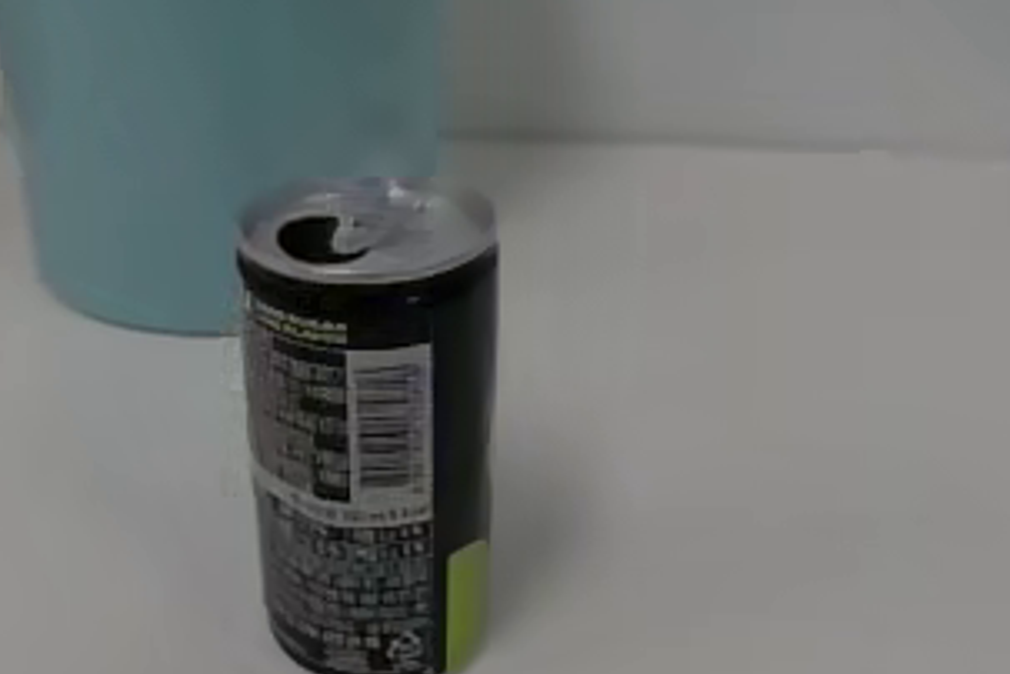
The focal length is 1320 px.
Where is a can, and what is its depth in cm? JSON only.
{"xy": [371, 348], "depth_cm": 24.6}
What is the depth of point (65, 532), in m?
0.34
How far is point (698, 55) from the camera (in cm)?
55.2
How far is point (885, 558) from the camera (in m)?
0.33
